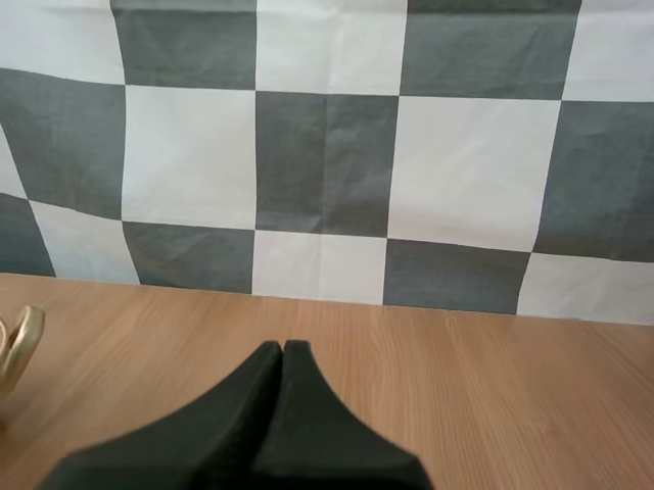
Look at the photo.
farther from camera (the spot at column 315, row 15 vs the spot at column 413, row 420): the spot at column 315, row 15
farther from camera (the spot at column 473, row 378 vs the spot at column 202, row 32): the spot at column 202, row 32
farther from camera (the spot at column 588, row 420 vs the spot at column 319, row 213): the spot at column 319, row 213
estimated depth of the spot at column 499, row 456: 285 mm
